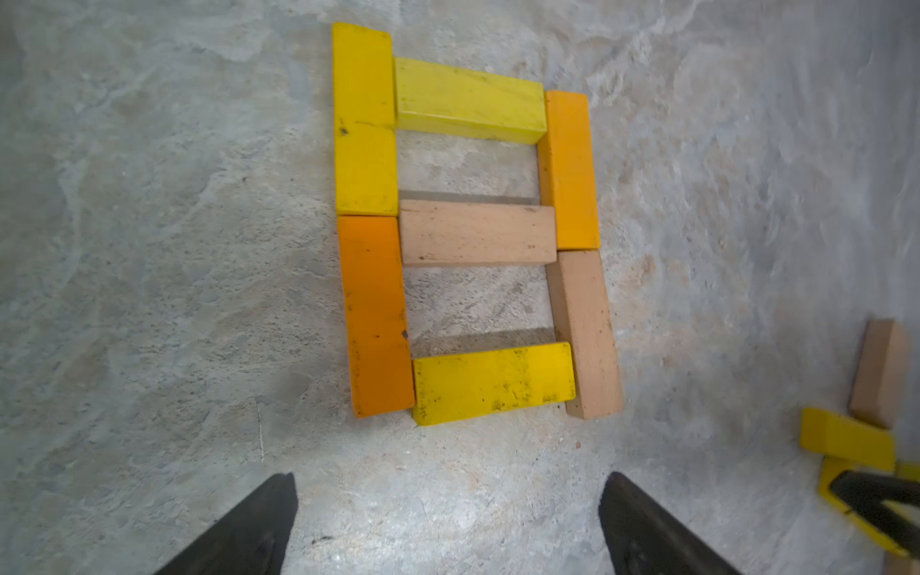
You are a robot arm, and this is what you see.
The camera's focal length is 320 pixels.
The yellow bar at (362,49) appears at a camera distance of 16.0 cm.
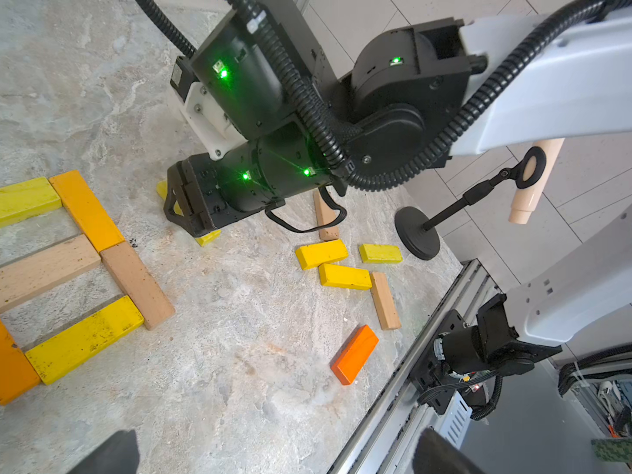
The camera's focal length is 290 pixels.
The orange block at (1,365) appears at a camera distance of 22.5 cm.
